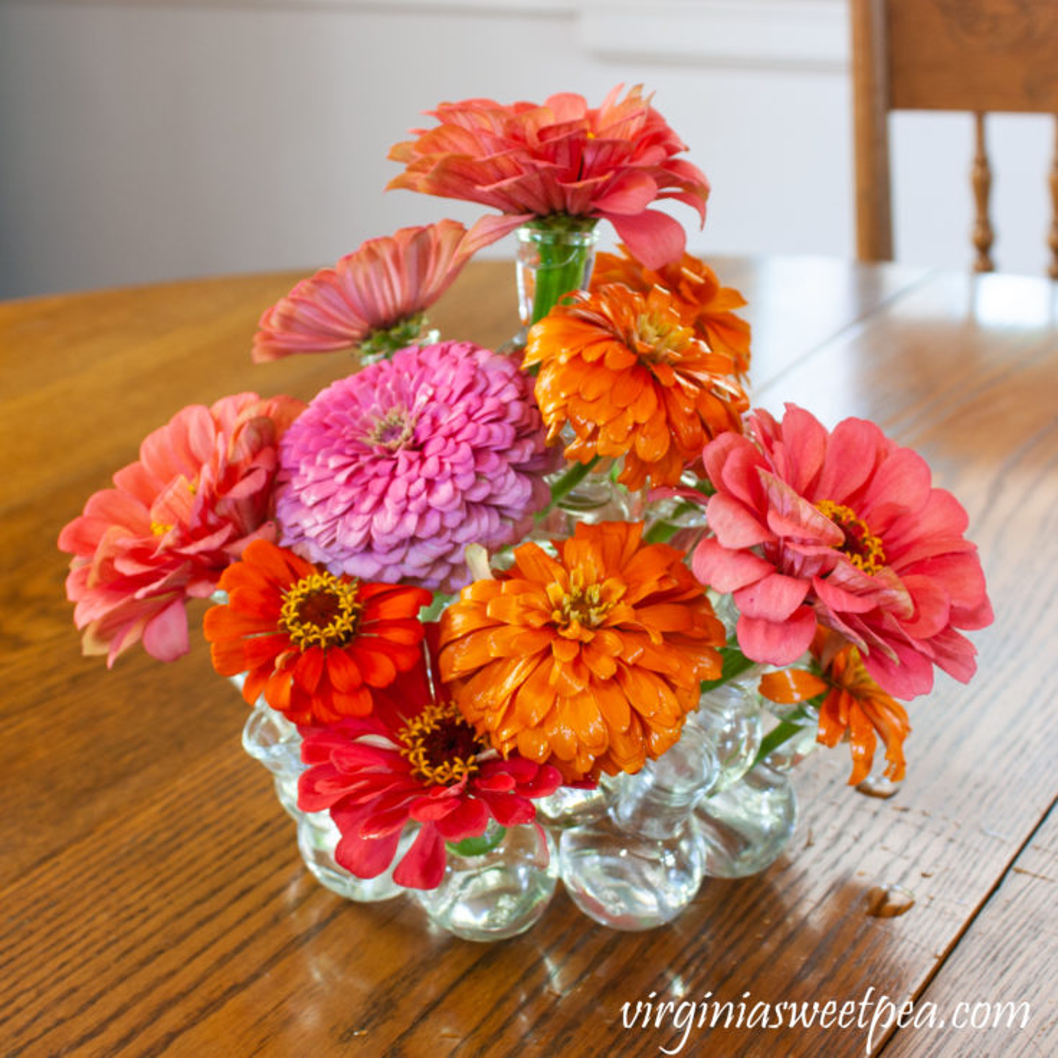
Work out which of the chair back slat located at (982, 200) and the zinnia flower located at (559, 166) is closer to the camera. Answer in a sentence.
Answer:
Of the two, the chair back slat located at (982, 200) and the zinnia flower located at (559, 166), the one nearest the camera is the zinnia flower.
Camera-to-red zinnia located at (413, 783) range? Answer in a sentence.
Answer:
The distance between the lens and the red zinnia located at (413, 783) is 0.584 meters.
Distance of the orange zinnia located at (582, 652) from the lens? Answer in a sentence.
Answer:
Looking through the camera, the orange zinnia located at (582, 652) is about 0.557 meters away.
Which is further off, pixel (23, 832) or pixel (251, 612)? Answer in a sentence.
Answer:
As for pixel (23, 832) and pixel (251, 612), the farther away is pixel (23, 832).
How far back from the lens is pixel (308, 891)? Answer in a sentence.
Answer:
Pixel (308, 891) lies at roughly 0.689 meters from the camera.
